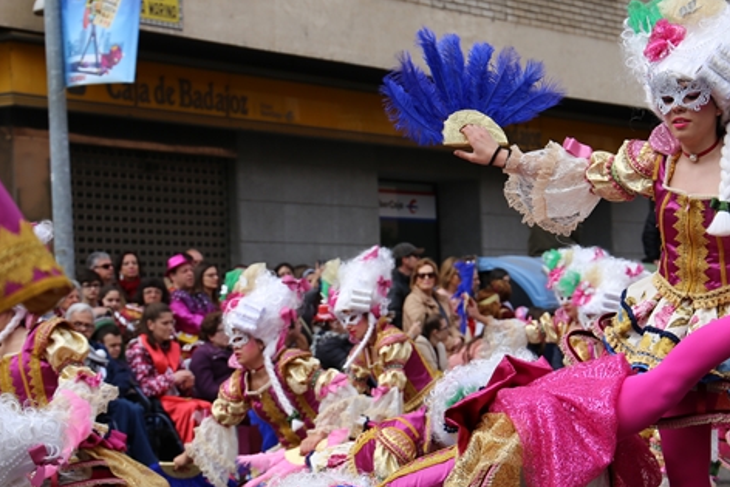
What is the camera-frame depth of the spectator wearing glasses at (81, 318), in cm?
796.1
